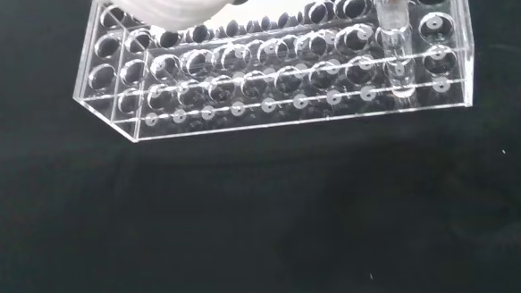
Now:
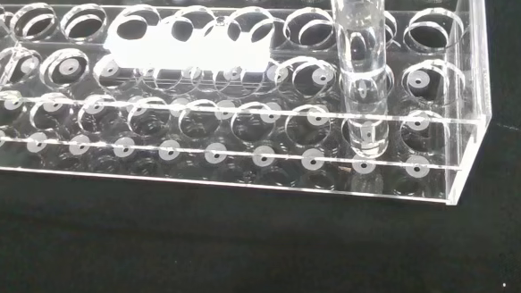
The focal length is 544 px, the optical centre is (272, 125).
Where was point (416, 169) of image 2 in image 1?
[441, 86]
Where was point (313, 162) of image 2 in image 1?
[368, 95]
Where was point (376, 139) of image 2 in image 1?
[406, 72]
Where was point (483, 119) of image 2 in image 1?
[469, 45]
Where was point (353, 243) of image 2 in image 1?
[404, 143]
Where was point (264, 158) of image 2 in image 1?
[334, 98]
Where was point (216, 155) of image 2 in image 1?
[301, 102]
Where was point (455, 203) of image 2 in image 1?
[471, 104]
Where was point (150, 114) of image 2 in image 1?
[253, 83]
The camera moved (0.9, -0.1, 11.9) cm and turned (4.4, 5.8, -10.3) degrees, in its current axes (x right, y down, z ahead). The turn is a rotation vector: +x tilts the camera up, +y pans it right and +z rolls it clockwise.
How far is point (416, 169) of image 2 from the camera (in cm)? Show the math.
In image 1: (441, 86)
Lens distortion: small
Corrected for the turn = (441, 86) rotated by (-4.4, -5.8, 10.3) degrees = (383, 153)
Disparity in x = 383 − 416 = -33 px
Pixels from centre = 383 − 272 = 111 px
Depth = (focal length × move right − pixels from centre × move ahead) ÷ disparity = (544 × 0.9 − 111 × 11.9) ÷ (-33) = (489.6 − 1320.9) ÷ (-33) = -831.3 ÷ (-33) = 25.2 cm
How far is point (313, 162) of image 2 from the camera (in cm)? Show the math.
In image 1: (368, 95)
Lens distortion: small
Corrected for the turn = (368, 95) rotated by (-4.4, -5.8, 10.3) degrees = (312, 149)
Disparity in y = 149 − 162 = -13 px
Pixels from centre = 149 − 125 = 24 px
Depth = (focal length × move down − pixels from centre × move ahead) ÷ disparity = (544 × (-0.1) − 24 × 11.9) ÷ (-13) = (-54.4 − 285.6) ÷ (-13) = -340 ÷ (-13) = 26.2 cm
